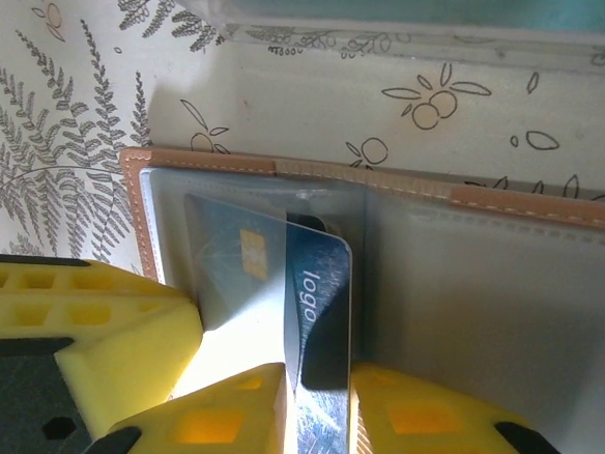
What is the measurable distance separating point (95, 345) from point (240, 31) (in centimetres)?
7.7

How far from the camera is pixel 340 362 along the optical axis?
0.090 metres

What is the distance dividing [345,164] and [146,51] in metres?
0.069

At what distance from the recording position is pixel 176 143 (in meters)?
0.119

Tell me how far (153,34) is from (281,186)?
5.9 centimetres

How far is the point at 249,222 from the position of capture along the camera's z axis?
0.099 meters

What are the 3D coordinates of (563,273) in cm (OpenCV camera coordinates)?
(4.6, 0.8, 7.0)

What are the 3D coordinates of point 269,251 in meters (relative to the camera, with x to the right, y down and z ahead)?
(-0.008, 0.006, 0.097)

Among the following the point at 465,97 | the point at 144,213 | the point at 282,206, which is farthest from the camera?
the point at 144,213

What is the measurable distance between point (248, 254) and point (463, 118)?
0.058 m

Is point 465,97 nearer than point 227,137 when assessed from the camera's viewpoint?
Yes

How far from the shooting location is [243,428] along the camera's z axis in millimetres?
64

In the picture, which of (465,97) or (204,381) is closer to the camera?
(465,97)

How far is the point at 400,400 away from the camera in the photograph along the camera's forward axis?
0.071m

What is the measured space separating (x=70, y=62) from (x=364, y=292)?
12.3 centimetres

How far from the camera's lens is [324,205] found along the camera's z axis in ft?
0.289

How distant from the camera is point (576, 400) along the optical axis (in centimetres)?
7.4

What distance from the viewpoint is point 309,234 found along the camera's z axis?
0.086 metres

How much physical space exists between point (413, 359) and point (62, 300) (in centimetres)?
8.6

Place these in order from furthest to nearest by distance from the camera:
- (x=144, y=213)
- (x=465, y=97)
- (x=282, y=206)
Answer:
(x=144, y=213)
(x=282, y=206)
(x=465, y=97)

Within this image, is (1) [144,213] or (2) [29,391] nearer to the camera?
(2) [29,391]

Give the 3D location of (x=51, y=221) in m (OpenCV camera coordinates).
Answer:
(-0.114, -0.003, 0.184)

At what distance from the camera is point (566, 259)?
0.228 feet
